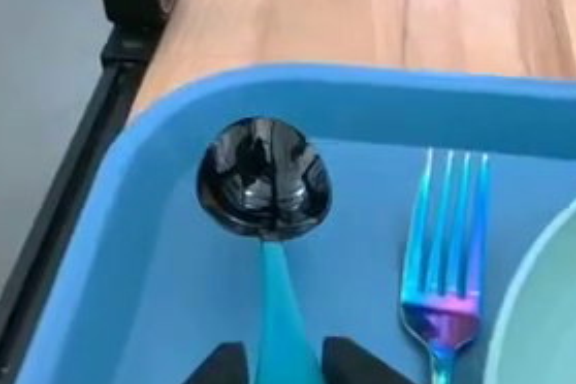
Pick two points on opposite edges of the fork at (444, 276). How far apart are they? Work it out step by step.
Actual size ≈ 2.4 cm
Opposite edges: (404, 274), (482, 279)
Size in the image = √((482 − 404)² + (279 − 274)²) = 78 px
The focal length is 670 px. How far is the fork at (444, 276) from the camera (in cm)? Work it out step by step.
Depth = focal length × actual size / size in the image = 670 × 2.4 / 78 = 20.6 cm
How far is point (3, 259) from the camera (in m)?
1.188
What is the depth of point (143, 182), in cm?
24.1
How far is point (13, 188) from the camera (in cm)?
129.6
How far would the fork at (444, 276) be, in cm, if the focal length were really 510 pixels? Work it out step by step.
Depth = focal length × actual size / size in the image = 510 × 2.4 / 78 = 15.7 cm
